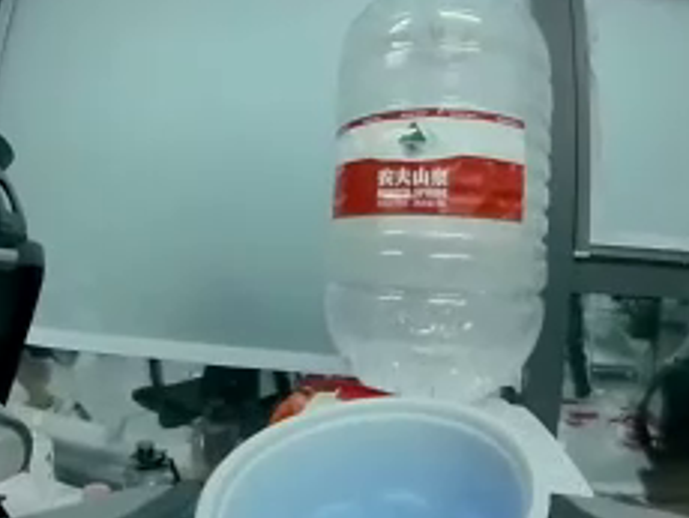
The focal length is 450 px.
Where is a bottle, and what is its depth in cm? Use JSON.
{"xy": [435, 267], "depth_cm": 38.8}
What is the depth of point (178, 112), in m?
1.02
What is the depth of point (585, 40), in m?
0.85
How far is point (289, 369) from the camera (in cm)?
97.3
